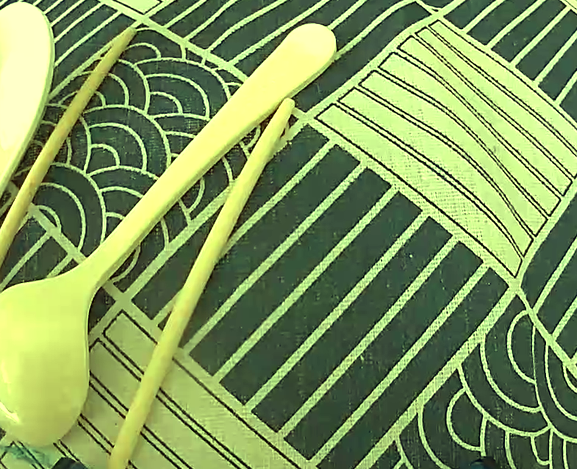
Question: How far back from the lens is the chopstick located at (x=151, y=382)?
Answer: approx. 4.2 inches

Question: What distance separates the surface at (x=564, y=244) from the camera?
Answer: approx. 4.8 inches

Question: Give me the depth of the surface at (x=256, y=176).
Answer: approx. 4.9 inches

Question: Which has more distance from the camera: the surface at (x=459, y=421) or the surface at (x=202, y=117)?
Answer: the surface at (x=202, y=117)

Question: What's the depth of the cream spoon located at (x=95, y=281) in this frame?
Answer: approx. 4.2 inches

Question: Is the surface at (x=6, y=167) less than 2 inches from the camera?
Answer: no

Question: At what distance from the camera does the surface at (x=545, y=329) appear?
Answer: approx. 4.5 inches

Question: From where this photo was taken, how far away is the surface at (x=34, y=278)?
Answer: approx. 4.5 inches

